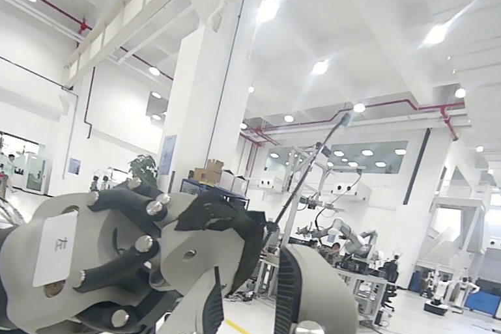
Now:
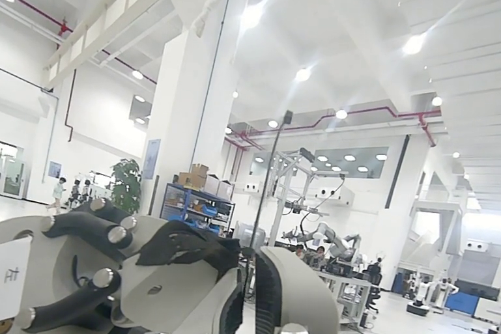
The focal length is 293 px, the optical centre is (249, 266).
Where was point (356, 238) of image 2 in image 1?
[372, 234]
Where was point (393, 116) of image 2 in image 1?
[414, 109]
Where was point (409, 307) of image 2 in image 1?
[426, 306]
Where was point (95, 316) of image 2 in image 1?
[135, 279]
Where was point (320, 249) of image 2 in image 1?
[336, 245]
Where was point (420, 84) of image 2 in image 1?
[443, 75]
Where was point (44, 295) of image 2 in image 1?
[91, 260]
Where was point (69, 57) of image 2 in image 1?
[88, 55]
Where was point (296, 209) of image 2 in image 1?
[311, 205]
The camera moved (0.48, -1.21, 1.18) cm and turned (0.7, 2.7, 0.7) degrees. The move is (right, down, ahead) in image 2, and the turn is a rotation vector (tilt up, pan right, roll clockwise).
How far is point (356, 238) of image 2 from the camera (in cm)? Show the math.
Match in image 1: (372, 234)
Lens distortion: small
Without the rotation = (372, 234) rotated by (-0.7, -2.7, -0.7) degrees = (356, 237)
Parallax in y = 237 − 238 = -1 px, too small to triangulate
Depth by eye ≈ 455.5 cm
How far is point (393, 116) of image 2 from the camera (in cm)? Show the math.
Match in image 1: (414, 109)
Lens distortion: small
Without the rotation = (414, 109) rotated by (-0.7, -2.7, -0.7) degrees = (393, 116)
Parallax in x = 393 − 393 = 0 px, too small to triangulate
Depth by eye ≈ 625.6 cm
